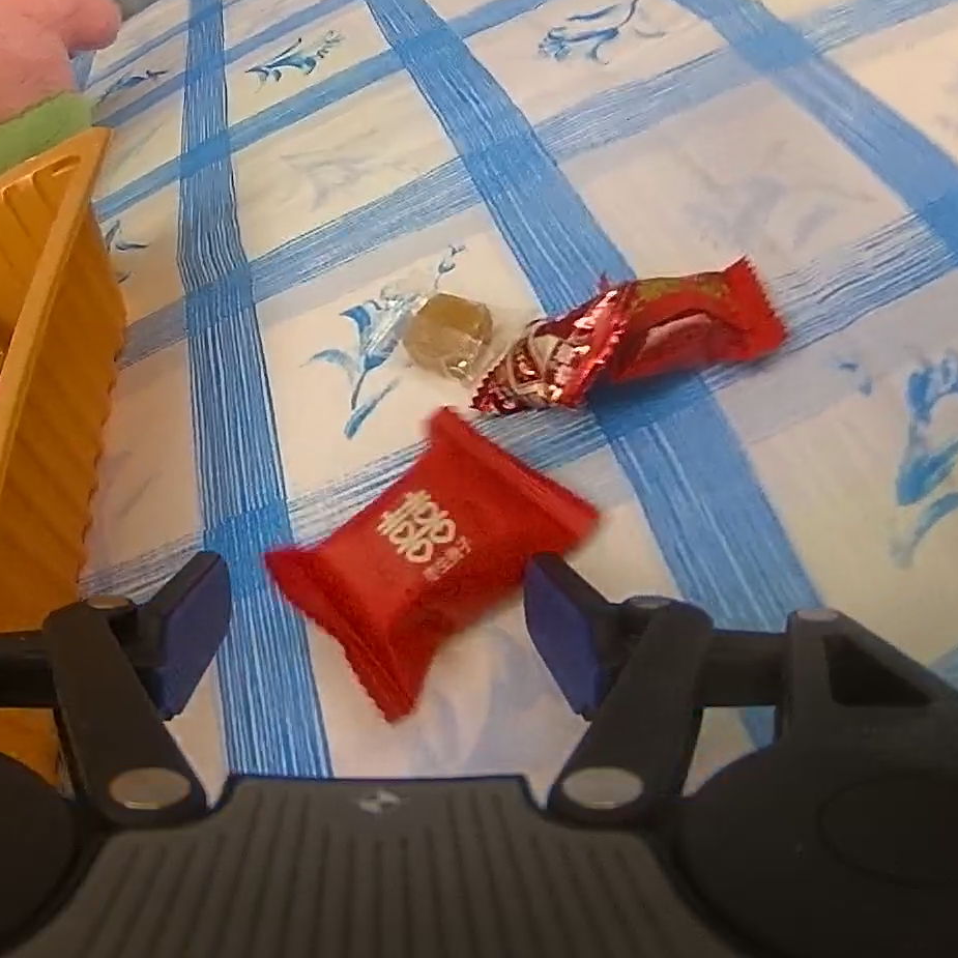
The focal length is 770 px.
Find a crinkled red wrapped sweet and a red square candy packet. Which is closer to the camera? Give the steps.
Crinkled red wrapped sweet: pixel (627, 343), depth ~ 17.9 cm
Red square candy packet: pixel (435, 558), depth ~ 15.8 cm
Compare the depths: 15.8 < 17.9
Answer: red square candy packet
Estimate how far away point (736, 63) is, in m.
0.250
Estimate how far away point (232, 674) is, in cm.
18.7
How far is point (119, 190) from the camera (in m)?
0.372
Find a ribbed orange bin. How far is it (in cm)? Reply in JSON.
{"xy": [57, 387], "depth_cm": 22.3}
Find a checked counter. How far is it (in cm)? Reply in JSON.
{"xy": [761, 160], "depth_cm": 21.9}
